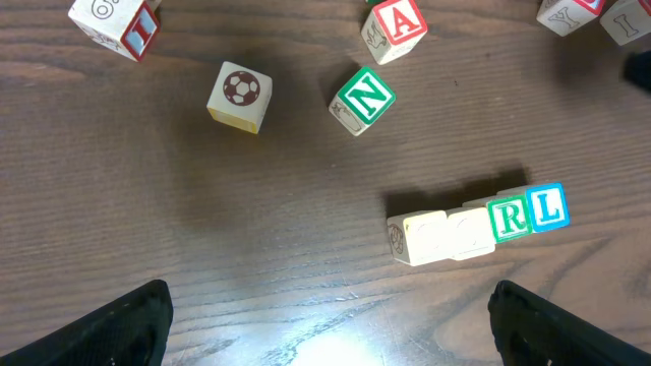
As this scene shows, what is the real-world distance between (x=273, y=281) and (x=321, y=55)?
16.0cm

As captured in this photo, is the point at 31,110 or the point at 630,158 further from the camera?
the point at 630,158

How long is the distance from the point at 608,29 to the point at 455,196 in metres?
0.207

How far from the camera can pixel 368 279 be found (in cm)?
22.8

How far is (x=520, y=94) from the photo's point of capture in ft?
0.861

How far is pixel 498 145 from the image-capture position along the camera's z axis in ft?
0.836

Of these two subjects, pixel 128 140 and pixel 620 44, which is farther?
pixel 620 44

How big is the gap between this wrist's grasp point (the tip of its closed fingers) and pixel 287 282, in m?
0.130

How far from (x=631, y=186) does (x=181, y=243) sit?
0.354 meters

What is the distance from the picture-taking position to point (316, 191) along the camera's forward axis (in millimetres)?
227

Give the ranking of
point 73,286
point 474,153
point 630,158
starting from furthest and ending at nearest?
point 630,158 → point 474,153 → point 73,286

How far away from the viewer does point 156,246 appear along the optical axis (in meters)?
0.207

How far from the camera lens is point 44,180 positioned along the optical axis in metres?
0.199

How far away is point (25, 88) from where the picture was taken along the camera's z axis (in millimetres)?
202

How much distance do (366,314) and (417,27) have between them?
195 mm

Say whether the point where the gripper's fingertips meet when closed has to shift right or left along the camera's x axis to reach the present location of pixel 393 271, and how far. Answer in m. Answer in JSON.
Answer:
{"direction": "right", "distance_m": 0.047}

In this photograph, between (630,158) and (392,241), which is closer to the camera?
(392,241)

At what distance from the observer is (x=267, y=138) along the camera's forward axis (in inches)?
8.84

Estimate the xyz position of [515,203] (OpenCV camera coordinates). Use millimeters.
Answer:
(125, 14, 219)

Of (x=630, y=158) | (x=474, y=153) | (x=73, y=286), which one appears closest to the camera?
(x=73, y=286)

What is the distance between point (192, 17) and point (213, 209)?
0.431 ft

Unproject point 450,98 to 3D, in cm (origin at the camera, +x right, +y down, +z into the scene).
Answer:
(9.3, -6.5, 25.1)

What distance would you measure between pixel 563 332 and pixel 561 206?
0.650 feet

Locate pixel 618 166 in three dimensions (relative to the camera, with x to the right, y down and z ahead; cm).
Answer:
(24.3, -1.4, 27.3)

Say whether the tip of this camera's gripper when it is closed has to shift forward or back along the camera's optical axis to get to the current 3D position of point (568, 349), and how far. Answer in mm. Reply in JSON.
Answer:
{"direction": "back", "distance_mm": 33}

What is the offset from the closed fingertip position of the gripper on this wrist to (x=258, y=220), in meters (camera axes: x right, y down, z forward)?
(-0.045, -0.009, 0.124)

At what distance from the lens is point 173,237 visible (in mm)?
209
